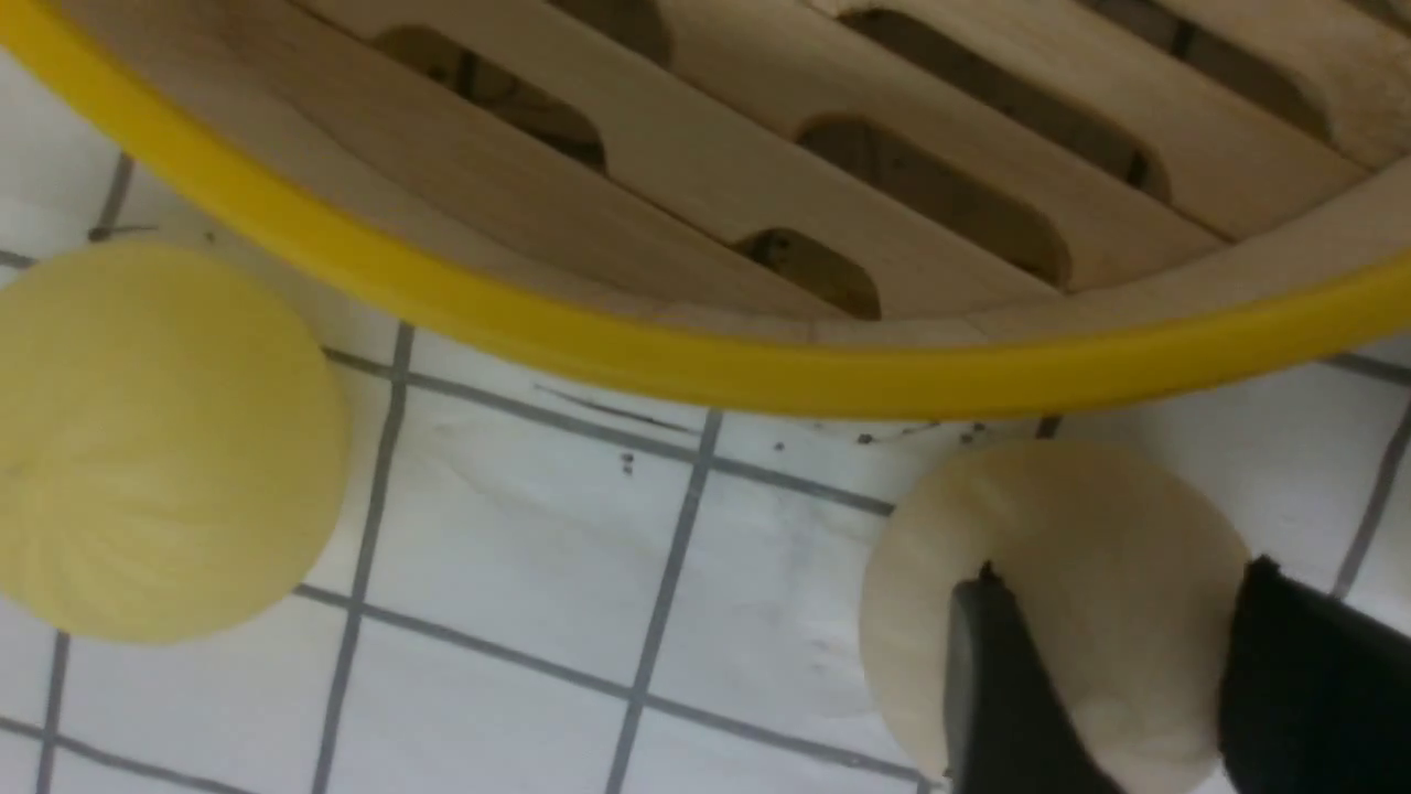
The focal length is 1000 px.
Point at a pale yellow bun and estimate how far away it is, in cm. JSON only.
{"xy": [154, 441], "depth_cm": 12.3}
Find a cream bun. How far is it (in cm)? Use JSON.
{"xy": [1101, 530], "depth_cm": 11.9}
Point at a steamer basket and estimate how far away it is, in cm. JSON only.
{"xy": [661, 368], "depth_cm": 8.8}
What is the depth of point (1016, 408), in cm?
8.5
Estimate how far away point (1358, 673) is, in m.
0.089
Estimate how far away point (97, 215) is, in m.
0.154
